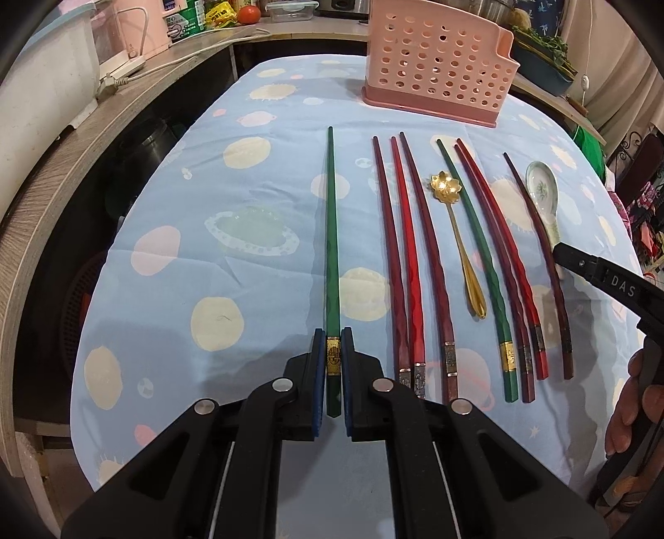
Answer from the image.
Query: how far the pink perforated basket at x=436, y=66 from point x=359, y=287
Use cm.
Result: 25.6
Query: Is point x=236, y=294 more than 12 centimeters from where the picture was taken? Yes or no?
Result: yes
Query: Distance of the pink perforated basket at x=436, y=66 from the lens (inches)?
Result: 7.7
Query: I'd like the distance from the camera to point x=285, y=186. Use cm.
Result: 18.7
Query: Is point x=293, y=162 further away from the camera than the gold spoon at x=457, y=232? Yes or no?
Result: yes
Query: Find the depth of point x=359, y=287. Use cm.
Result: 15.1
